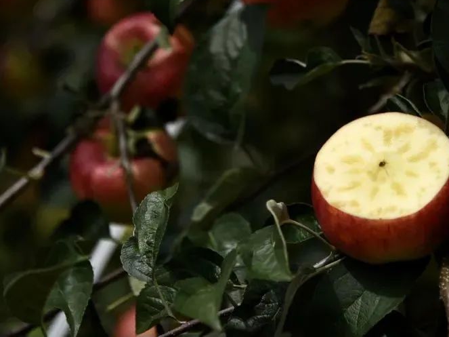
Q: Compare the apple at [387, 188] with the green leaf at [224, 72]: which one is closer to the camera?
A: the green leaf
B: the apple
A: B: the apple
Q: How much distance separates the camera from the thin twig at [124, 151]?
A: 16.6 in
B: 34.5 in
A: B: 34.5 in
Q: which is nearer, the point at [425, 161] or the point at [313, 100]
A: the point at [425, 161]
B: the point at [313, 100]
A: A: the point at [425, 161]
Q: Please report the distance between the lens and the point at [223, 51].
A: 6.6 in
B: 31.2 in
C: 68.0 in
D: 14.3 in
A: B: 31.2 in
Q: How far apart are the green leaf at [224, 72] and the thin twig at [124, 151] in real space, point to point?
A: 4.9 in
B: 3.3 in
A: A: 4.9 in
